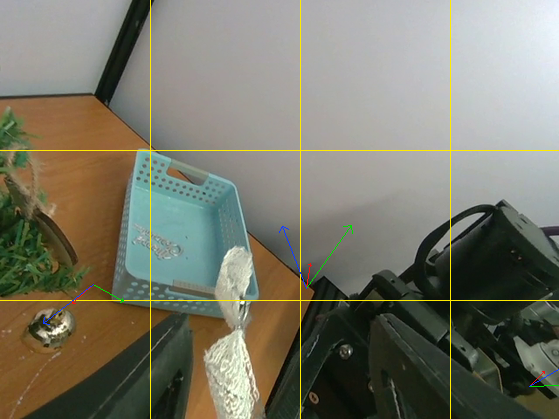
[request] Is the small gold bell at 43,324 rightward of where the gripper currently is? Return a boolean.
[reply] False
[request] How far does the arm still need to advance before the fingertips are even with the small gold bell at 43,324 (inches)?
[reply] 5.3 in
